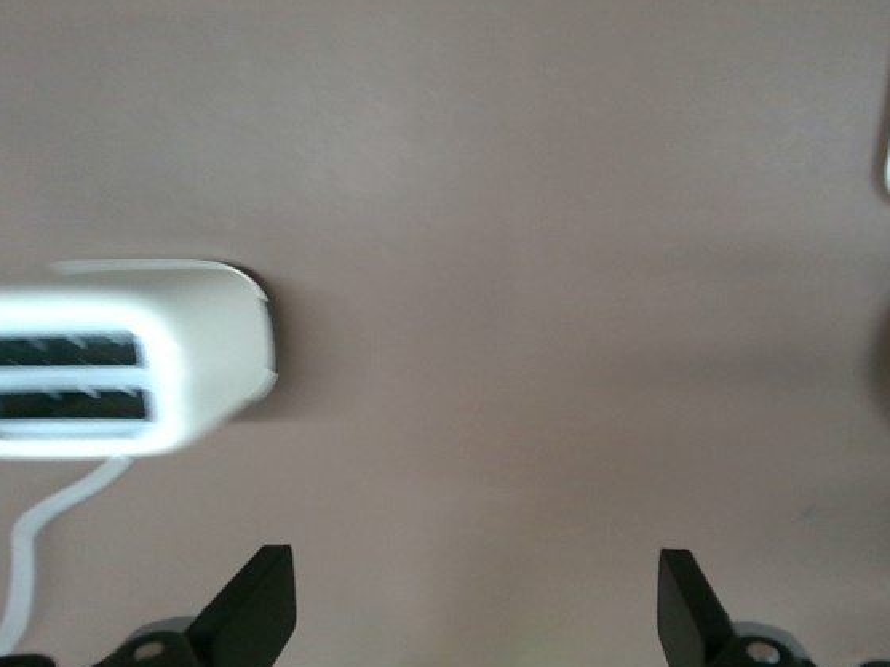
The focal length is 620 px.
Query: The gripper should point straight at the toaster seen at (119,375). How far must it move in each in-plane direction?
Result: left by 0.283 m and up by 0.019 m
Query: How far forward, along the gripper's axis, is the toaster seen at (119,375) from the tips of the jaws?
Result: 0.292 m
